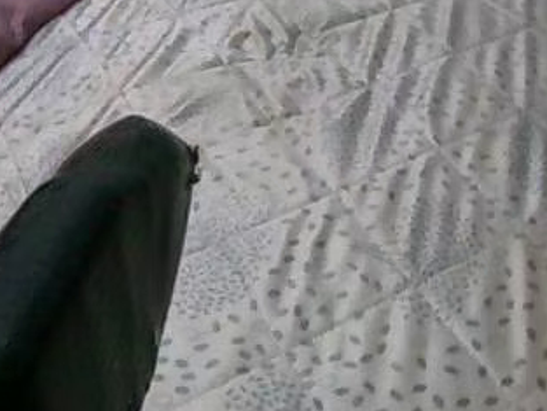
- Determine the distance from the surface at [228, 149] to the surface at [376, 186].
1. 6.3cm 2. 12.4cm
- 2. 12.4cm
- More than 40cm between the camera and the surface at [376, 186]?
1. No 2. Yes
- 2. Yes
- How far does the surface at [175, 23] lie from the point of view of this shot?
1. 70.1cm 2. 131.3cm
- 1. 70.1cm
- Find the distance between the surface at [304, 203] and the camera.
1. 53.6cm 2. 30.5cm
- 1. 53.6cm
